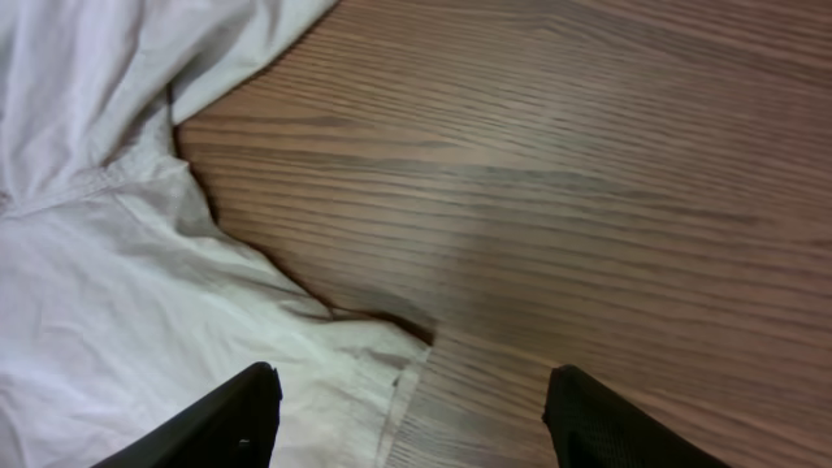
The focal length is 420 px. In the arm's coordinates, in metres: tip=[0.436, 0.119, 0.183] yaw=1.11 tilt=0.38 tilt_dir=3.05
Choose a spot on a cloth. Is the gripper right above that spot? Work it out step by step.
Cloth: pixel (148, 306)
Going straight down, the gripper lands at: (454, 263)
Offset right in the picture ≈ -0.235 m
Offset up in the picture ≈ -0.041 m
Picture right, in the arm's axes = (cos(yaw), sin(yaw)) = (cos(1.11), sin(1.11)) = (0.445, 0.896)
Picture up, in the arm's axes = (-sin(yaw), cos(yaw)) = (-0.896, 0.445)
Move = offset right × picture right + offset up × picture up = -0.235 × (0.445, 0.896) + (-0.041) × (-0.896, 0.445) = (-0.068, -0.229) m
Target = tip + move = (0.436, 0.119) + (-0.068, -0.229) = (0.368, -0.110) m
Length of the move = √((-0.068)² + (-0.229)²) = 0.239 m
Lined up (within 0.02 m)? 0.239 ≥ 0.02, so no
